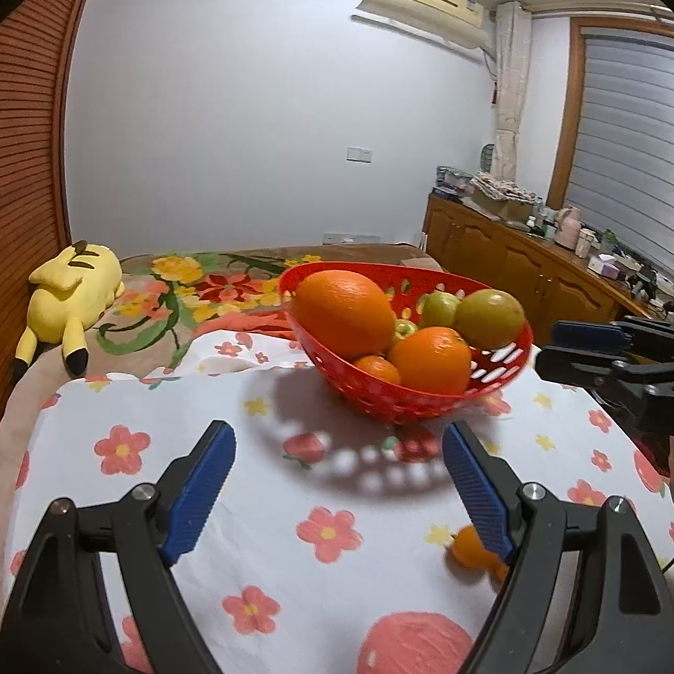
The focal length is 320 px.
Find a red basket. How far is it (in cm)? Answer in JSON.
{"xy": [385, 401], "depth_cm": 23.1}
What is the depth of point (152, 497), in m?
0.067
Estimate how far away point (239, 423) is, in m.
0.270
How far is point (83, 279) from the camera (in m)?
0.651
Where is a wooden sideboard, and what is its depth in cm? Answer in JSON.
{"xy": [555, 287], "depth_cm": 128.5}
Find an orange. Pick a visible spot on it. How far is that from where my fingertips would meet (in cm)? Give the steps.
Where the fingertips would meet: at (340, 423), depth ≈ 13.1 cm
Orange: at (338, 306), depth ≈ 25.8 cm
Forward = object depth - fingertip depth = 25.8 - 13.1 = 12.7 cm
Right of the fingertips ≈ -0.1 cm
Down from the fingertips ≈ -6.1 cm
Straight-line distance = √(forward² + right² + down²) = √(12.7² + (-0.1)² + (-6.1)²) = 14.1 cm
